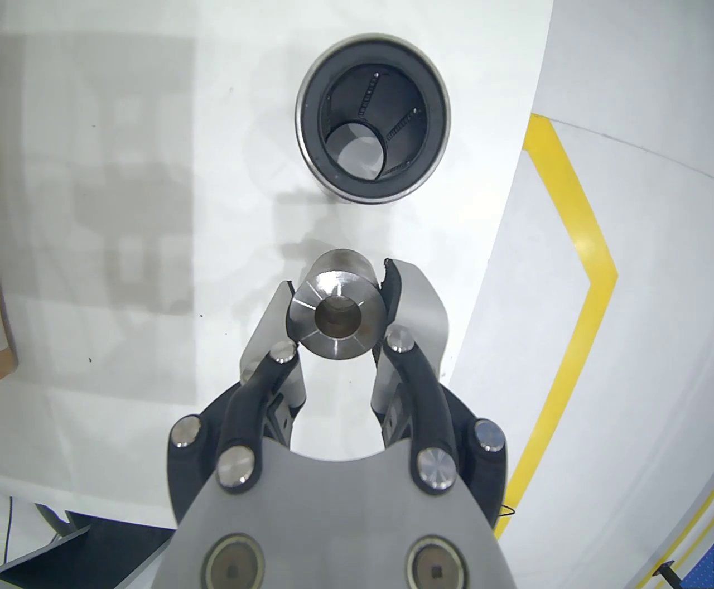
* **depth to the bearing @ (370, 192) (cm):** 9
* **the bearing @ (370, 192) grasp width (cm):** 5
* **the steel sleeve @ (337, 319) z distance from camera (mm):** 100
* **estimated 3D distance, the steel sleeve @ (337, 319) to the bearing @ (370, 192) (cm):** 5
